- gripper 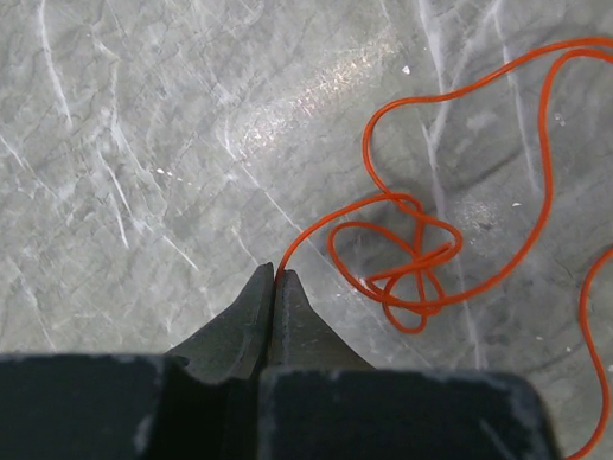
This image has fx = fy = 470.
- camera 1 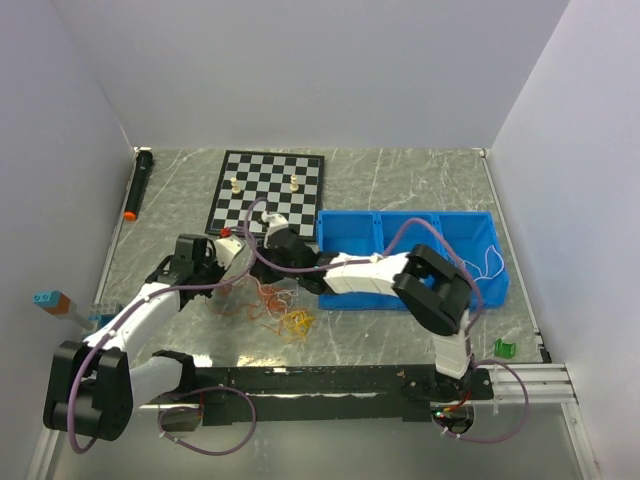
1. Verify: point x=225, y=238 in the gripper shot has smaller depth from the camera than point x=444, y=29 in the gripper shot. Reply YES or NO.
NO
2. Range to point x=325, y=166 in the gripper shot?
The camera depth at point x=325, y=166 in the gripper shot is 6.6 inches.
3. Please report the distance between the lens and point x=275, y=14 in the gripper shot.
Judging by eye, point x=275, y=14 in the gripper shot is 6.2 inches from the camera.
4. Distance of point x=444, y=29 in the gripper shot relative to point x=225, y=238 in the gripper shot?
The distance from point x=225, y=238 in the gripper shot to point x=444, y=29 in the gripper shot is 4.3 inches.
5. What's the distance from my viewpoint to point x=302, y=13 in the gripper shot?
The depth of point x=302, y=13 in the gripper shot is 6.1 inches.
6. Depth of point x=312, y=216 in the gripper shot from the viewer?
The distance from the camera to point x=312, y=216 in the gripper shot is 6.9 inches.
